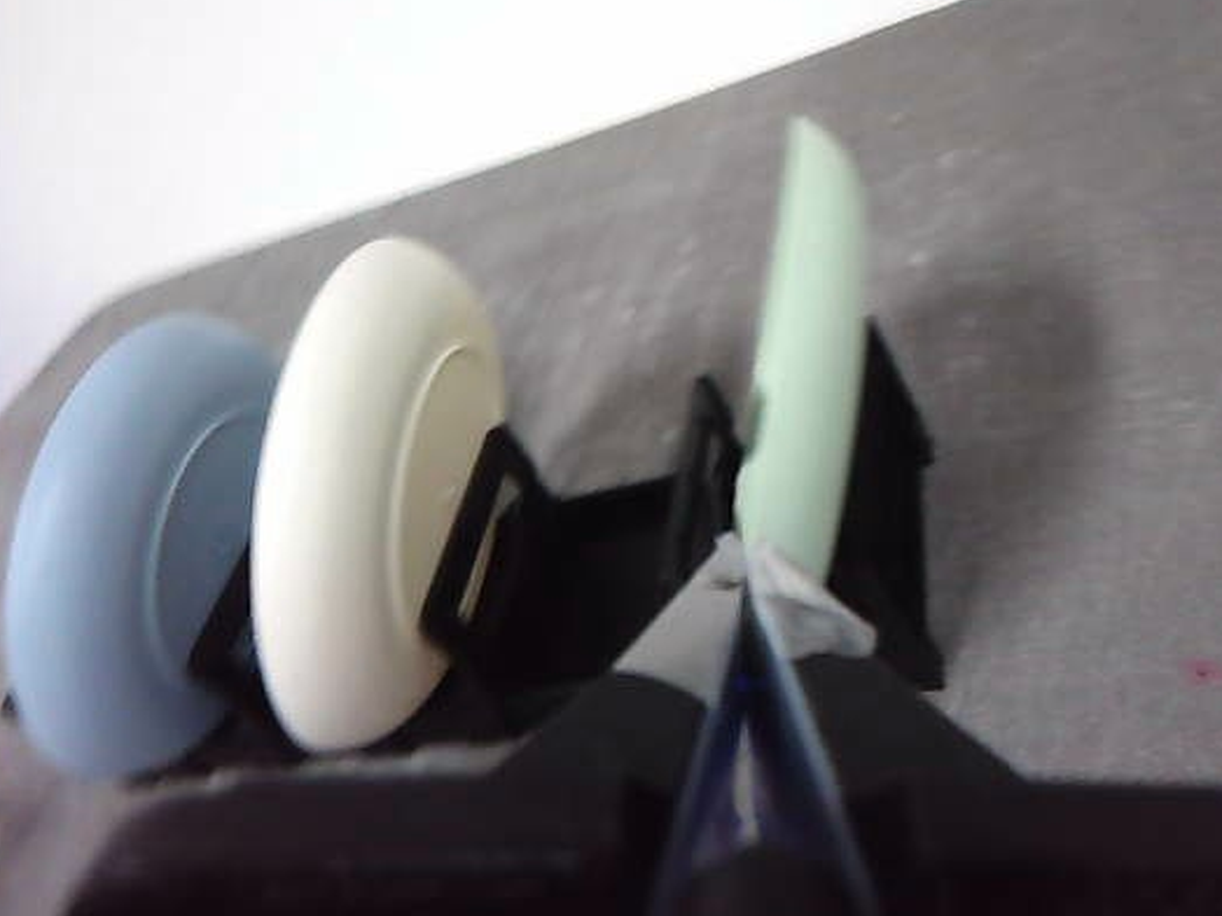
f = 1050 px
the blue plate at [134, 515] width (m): 0.089
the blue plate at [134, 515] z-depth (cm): 39.3
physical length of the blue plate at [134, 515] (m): 0.178
